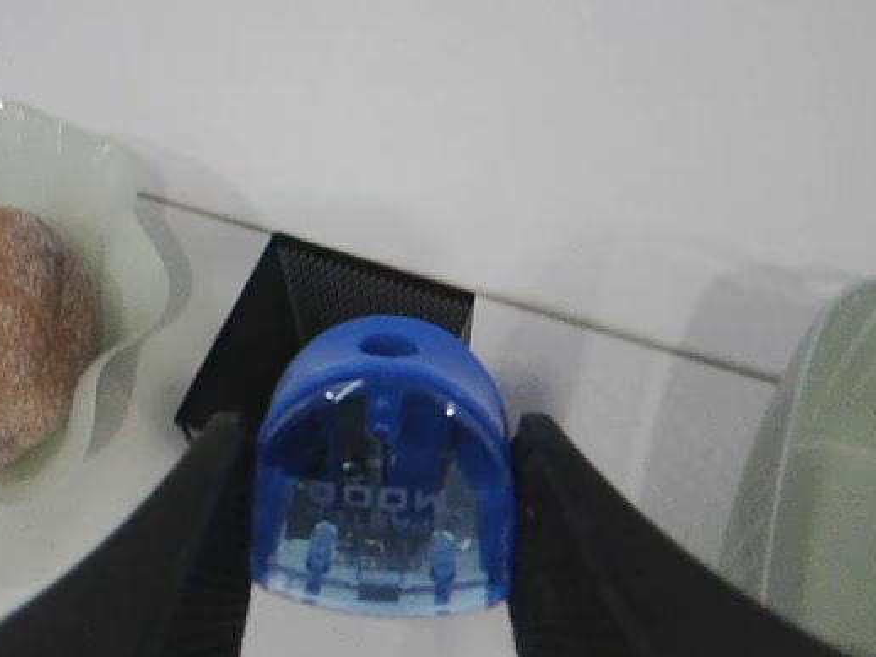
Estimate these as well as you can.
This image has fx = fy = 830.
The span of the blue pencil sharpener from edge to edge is 3.2 cm.
